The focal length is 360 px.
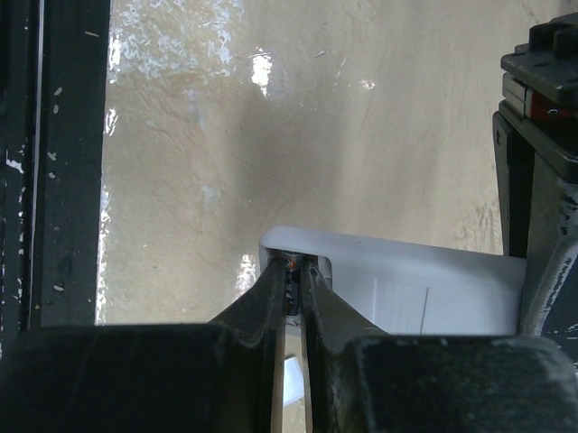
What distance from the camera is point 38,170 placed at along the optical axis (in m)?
0.221

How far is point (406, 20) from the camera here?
0.283 meters

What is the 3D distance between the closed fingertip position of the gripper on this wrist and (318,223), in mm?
128

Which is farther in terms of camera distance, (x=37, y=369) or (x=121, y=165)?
(x=121, y=165)

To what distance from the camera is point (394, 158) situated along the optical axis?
290 mm

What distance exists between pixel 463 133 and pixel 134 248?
0.281 meters

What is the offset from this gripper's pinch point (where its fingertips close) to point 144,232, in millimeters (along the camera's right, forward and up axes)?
(-101, 88, 11)

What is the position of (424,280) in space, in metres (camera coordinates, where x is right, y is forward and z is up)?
(0.043, 0.120, -0.020)

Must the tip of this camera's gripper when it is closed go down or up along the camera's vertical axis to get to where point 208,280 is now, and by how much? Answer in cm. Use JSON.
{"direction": "down", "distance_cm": 2.4}

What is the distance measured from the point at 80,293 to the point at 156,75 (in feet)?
0.499

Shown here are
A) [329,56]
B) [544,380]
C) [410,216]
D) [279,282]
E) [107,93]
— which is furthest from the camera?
[410,216]

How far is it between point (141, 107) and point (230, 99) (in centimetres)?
5.9

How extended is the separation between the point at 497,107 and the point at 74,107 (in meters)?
0.338

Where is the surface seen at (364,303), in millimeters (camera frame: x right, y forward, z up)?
(25, 130, -30)

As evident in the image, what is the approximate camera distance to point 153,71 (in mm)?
231

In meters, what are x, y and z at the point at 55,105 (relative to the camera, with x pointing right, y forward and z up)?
(-0.153, 0.224, 0.074)

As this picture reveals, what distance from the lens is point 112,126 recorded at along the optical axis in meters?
0.227

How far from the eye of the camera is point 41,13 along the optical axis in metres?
0.218

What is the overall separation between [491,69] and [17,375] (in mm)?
375

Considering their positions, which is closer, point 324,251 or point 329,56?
point 324,251

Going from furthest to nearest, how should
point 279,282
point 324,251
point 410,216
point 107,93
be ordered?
point 410,216
point 107,93
point 324,251
point 279,282

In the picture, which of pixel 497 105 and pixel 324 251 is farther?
pixel 497 105

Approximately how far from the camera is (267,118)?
256 millimetres

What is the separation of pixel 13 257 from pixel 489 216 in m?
0.369

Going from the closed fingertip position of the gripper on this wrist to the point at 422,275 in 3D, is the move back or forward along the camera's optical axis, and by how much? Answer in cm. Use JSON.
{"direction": "back", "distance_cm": 3.0}

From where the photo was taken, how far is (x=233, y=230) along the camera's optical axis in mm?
256

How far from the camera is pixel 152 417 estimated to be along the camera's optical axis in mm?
29
